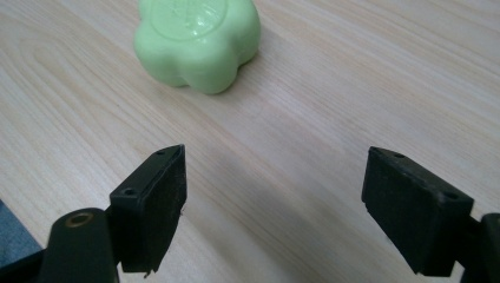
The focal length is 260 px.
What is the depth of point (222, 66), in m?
0.123
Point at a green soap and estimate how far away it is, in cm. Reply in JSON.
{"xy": [196, 40], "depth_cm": 11.9}
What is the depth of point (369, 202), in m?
0.089
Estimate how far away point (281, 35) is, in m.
0.157
